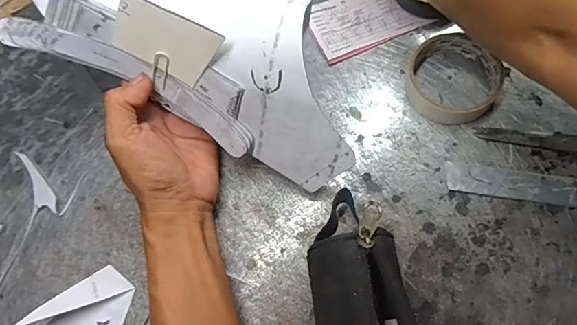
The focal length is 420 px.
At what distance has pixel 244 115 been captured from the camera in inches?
12.74

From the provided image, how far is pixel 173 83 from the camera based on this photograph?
1.057ft

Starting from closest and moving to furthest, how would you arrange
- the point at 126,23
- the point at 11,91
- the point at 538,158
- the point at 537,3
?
the point at 537,3 → the point at 126,23 → the point at 538,158 → the point at 11,91

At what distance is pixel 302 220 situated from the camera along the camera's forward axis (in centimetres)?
35.3

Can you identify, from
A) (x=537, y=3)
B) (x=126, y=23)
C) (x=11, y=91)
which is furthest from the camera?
(x=11, y=91)

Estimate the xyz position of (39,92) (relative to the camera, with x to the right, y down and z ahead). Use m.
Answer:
(-0.236, -0.067, 0.419)

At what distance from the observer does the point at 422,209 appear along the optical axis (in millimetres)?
346

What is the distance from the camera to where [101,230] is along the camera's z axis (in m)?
0.36

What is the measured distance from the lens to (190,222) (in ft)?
1.03

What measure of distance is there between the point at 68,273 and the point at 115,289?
0.04m

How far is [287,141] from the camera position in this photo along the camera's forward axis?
1.078 feet

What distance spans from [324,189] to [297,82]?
0.346 ft

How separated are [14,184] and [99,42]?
0.536 ft

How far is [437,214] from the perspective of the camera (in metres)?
0.34

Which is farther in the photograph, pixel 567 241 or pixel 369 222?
pixel 567 241

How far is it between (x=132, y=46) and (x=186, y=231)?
0.457 ft

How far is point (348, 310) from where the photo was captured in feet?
0.85

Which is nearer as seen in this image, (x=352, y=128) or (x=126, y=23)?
(x=126, y=23)

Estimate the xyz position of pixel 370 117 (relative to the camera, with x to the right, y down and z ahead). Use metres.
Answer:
(0.077, -0.041, 0.382)

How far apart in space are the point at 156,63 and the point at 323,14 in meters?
0.19

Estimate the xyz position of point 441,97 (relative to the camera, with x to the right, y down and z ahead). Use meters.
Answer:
(0.145, -0.061, 0.383)

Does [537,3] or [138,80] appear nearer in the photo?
[537,3]

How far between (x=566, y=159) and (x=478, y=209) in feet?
0.30
